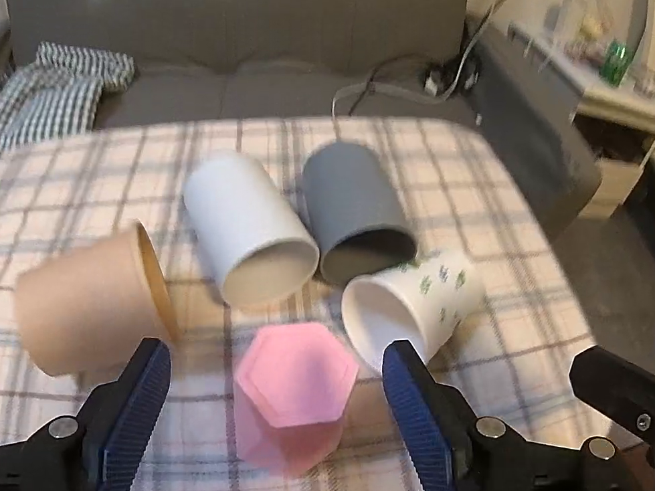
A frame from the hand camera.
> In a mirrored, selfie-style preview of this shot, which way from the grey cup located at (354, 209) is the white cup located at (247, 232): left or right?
Right.
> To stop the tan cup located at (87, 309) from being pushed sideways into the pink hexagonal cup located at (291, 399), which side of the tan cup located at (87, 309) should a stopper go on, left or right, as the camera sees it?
Right.
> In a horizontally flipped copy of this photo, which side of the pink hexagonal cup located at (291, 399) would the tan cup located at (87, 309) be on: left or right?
Right.
